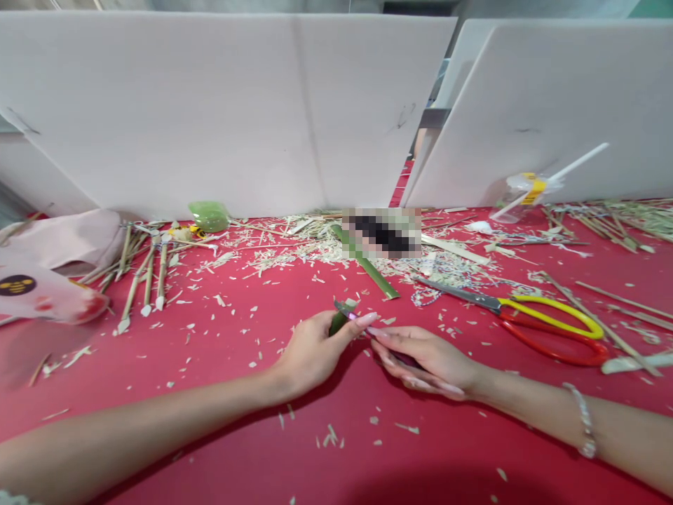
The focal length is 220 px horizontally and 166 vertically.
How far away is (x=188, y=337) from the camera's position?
27.0 cm

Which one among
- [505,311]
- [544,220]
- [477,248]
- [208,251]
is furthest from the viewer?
[544,220]

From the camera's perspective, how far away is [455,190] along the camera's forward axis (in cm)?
56.4

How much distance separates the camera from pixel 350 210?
498 millimetres

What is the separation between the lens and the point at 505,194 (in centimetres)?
56.6

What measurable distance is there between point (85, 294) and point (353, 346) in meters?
0.365

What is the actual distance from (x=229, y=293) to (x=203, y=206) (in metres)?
0.269

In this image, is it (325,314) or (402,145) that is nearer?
(325,314)

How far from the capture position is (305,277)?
372mm

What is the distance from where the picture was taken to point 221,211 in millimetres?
472

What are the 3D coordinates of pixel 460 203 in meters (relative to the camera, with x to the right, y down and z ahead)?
(0.325, -0.172, 0.615)

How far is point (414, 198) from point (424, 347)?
18.85 inches

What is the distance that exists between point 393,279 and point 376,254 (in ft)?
0.318

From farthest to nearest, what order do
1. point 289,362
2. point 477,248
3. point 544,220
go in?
point 544,220
point 477,248
point 289,362

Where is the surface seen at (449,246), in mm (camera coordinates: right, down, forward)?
(224, -18, 465)

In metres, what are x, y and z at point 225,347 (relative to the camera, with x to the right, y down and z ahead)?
(-0.139, 0.157, 0.264)

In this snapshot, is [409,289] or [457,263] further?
[457,263]

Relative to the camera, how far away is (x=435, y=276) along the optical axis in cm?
38.8

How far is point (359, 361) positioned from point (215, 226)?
44.8 cm

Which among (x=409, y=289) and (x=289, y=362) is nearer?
(x=289, y=362)

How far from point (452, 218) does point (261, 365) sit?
0.569 metres

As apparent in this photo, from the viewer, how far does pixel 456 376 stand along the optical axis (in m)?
0.210

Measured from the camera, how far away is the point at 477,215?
59.3 centimetres
